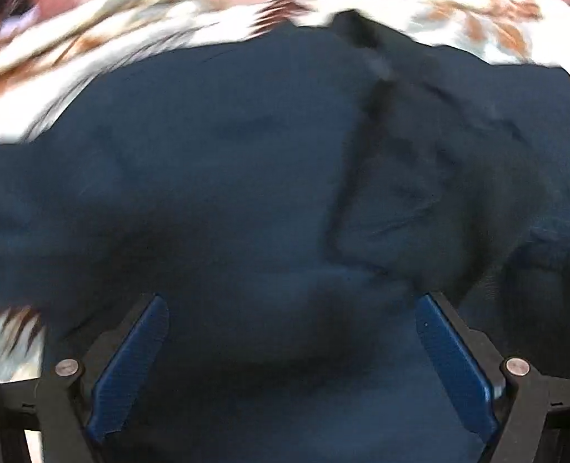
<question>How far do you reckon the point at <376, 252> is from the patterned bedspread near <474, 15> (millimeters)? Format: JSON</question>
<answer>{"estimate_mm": 307}</answer>
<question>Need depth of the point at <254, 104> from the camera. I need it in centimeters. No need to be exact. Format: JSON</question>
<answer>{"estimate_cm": 21}</answer>
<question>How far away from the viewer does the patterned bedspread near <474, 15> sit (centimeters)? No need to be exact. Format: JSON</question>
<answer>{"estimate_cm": 28}</answer>
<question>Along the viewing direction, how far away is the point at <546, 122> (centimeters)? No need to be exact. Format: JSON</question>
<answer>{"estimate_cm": 20}</answer>
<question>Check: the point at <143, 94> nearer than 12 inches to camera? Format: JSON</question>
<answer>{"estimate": true}</answer>
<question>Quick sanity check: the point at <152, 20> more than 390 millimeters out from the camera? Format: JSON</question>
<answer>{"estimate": false}</answer>
